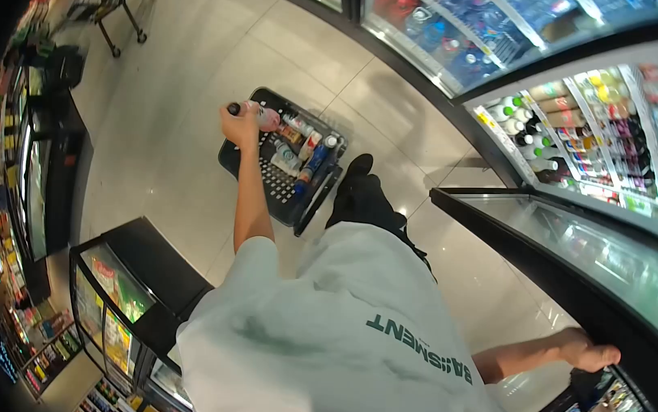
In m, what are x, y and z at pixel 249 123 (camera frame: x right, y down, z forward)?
(-0.177, -0.182, 0.511)

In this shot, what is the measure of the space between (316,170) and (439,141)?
777 millimetres

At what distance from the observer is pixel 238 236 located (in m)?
0.452

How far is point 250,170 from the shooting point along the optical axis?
48.1 cm

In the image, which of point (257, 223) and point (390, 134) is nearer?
point (257, 223)

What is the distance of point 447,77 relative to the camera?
986mm

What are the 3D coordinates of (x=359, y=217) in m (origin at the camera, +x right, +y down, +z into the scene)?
(0.177, 0.068, 1.467)

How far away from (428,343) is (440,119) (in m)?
1.447

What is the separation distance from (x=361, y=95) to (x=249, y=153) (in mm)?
1175

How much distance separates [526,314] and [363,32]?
8.183 feet

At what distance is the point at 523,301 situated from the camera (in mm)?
1497

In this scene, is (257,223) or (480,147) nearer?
(257,223)

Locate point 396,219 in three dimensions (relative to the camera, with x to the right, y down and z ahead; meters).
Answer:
(0.413, 0.082, 1.497)

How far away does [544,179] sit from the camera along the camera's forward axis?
38.88 inches

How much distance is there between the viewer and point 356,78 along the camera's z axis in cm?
142.0

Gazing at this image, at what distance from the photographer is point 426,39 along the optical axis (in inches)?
37.57

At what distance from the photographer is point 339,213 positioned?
1552 millimetres

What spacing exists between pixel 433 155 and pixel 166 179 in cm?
214.6

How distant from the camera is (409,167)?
1.515m

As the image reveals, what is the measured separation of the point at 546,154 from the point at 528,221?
1.375ft
